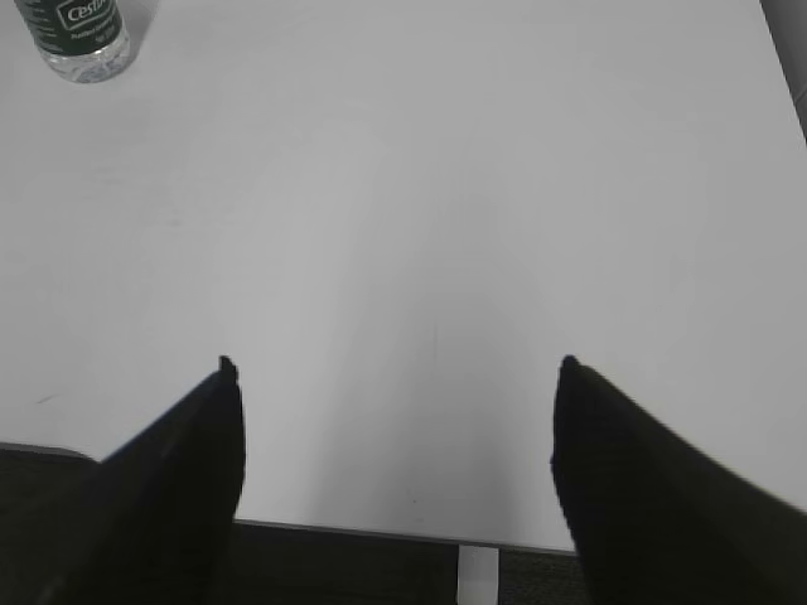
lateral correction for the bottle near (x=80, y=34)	190mm to the left
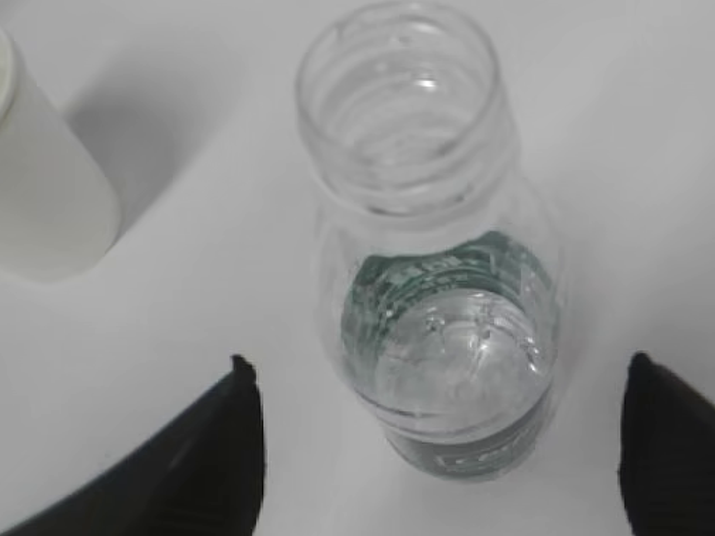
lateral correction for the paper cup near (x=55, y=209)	132mm to the left
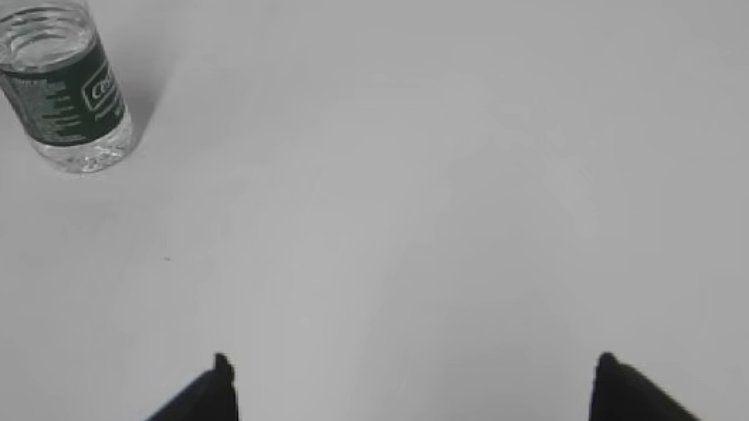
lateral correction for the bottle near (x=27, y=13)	188mm to the left
